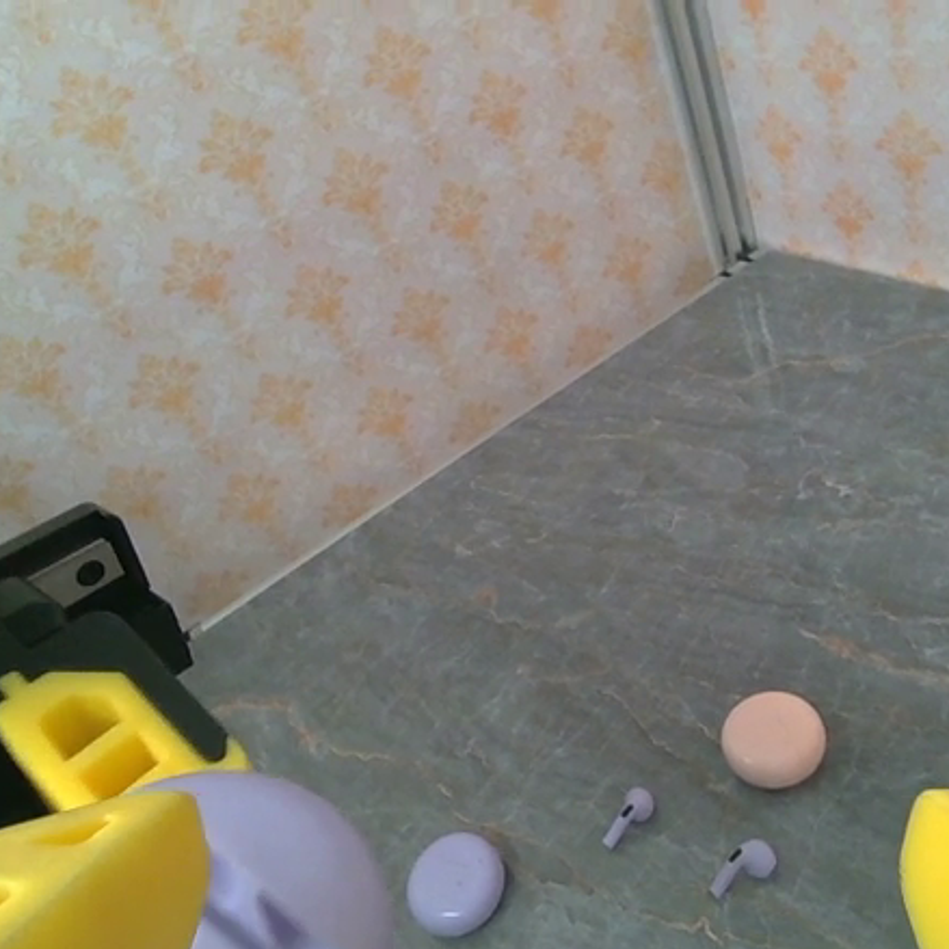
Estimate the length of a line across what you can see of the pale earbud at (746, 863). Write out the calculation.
True size ≈ 2.9 cm
Edge pixels: (714, 880), (772, 851)
Size in pixels = sqrt((772 - 714)^2 + (880 - 851)^2) = 65 px
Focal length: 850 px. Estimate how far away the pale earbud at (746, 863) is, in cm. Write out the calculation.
Distance = focal length * true size / size in pixels = 850 * 2.9 / 65 = 37.9 cm
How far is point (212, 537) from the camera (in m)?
0.74
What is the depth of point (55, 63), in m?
0.56
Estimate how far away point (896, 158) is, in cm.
66.7
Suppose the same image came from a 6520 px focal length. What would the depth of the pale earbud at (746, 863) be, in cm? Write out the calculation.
Distance = focal length * true size / size in pixels = 6520 * 2.9 / 65 = 290.9 cm
